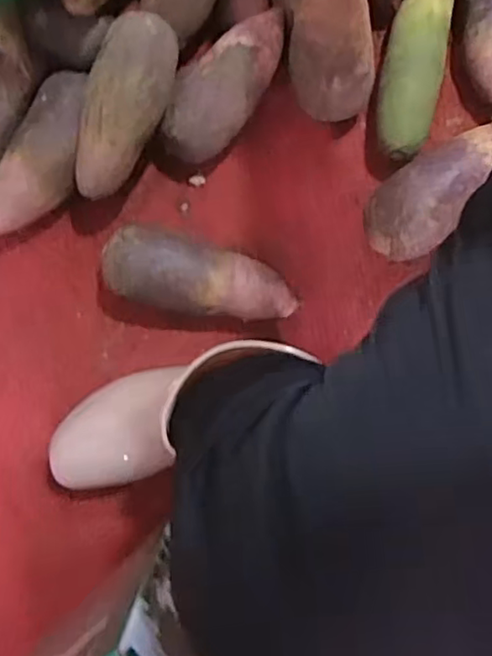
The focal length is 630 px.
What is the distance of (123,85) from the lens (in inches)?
21.20

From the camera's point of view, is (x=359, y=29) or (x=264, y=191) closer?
(x=359, y=29)

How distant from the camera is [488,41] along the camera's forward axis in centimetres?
59.7

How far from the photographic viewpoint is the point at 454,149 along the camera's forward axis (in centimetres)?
58.5

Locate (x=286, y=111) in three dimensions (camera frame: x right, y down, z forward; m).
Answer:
(0.043, -0.228, 0.646)

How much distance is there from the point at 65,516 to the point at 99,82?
0.40 meters

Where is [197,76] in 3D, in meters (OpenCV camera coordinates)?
(-0.046, -0.242, 0.587)

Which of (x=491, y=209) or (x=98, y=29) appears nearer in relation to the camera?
(x=491, y=209)

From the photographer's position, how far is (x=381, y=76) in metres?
0.60

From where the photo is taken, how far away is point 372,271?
2.133ft

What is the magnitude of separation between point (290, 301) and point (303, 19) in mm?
254

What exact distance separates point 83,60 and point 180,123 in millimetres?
131

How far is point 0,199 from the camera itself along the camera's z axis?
1.870 feet

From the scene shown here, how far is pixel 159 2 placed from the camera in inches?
22.44

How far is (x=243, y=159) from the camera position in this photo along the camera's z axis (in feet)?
2.14

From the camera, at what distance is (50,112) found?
57.0 centimetres

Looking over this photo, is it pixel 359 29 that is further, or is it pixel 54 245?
pixel 54 245

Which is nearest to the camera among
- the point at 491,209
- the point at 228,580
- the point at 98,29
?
the point at 228,580

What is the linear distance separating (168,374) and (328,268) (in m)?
0.20

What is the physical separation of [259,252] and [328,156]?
126 millimetres

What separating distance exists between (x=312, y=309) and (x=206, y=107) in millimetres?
226

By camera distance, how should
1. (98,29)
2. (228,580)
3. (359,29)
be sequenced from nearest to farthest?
(228,580)
(359,29)
(98,29)

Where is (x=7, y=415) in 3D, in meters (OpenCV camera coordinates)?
(-0.230, 0.082, 0.619)
